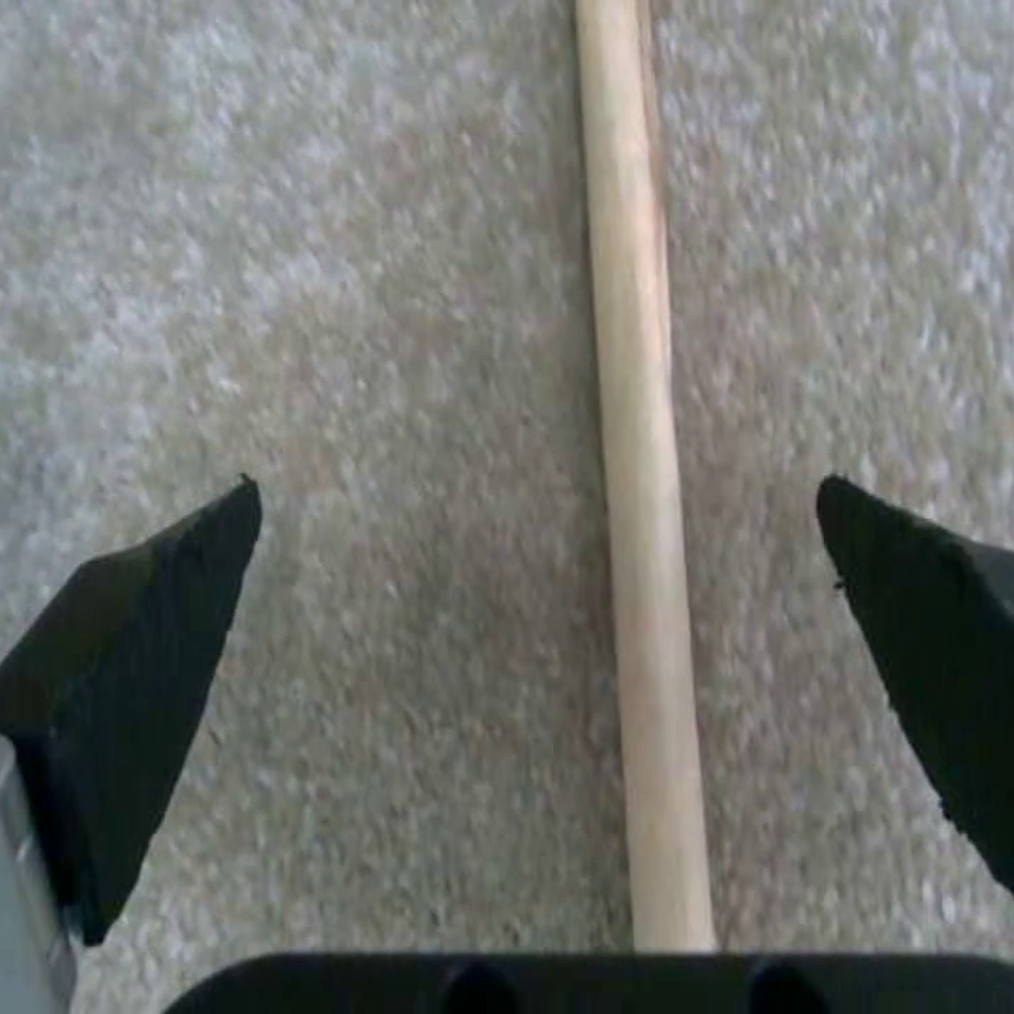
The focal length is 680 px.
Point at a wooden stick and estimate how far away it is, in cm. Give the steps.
Pixel: (662, 762)
Edge pixels: (606, 477), (678, 472)
Size in the image = sqrt((678 - 606)^2 + (477 - 472)^2) = 72 px
Real size ≈ 1.4 cm
Depth = focal length * real size / size in the image = 680 * 1.4 / 72 = 13.2 cm
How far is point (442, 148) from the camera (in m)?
0.168
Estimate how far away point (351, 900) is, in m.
0.133
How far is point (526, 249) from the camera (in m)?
0.159
